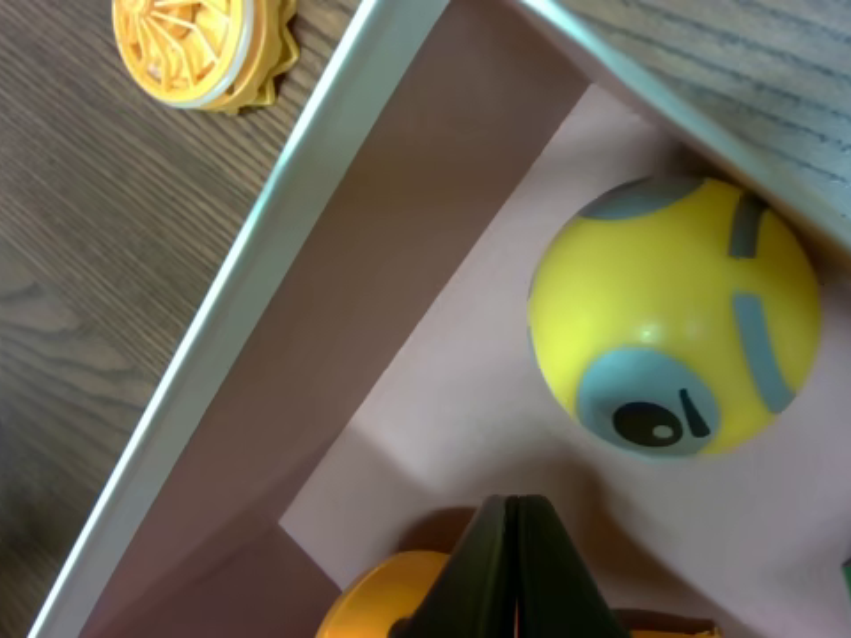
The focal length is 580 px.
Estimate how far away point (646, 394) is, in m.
0.099
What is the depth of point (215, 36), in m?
0.160
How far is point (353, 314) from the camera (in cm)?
13.1
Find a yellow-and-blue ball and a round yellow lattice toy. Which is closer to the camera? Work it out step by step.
Yellow-and-blue ball: at (676, 293), depth ≈ 9.5 cm
Round yellow lattice toy: at (206, 50), depth ≈ 16.2 cm
Comparison: 9.5 < 16.2
Closer to the camera: yellow-and-blue ball
